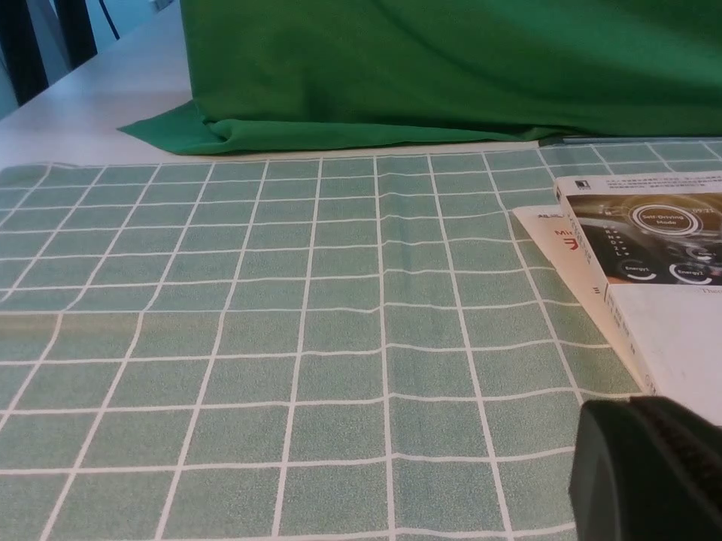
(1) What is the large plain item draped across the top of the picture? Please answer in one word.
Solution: Cloth
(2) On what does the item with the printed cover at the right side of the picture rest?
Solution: The item with the printed cover rests on the surface patterned with pale grid lines.
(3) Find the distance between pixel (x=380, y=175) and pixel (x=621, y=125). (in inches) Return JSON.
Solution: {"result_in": 8.7}
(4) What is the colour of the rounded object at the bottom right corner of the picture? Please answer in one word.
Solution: Black
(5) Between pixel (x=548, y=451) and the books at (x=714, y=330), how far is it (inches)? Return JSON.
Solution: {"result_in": 3.7}
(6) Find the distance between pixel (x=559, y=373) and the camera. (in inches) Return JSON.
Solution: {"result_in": 13.3}
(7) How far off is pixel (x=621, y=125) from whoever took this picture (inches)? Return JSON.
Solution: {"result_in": 23.1}
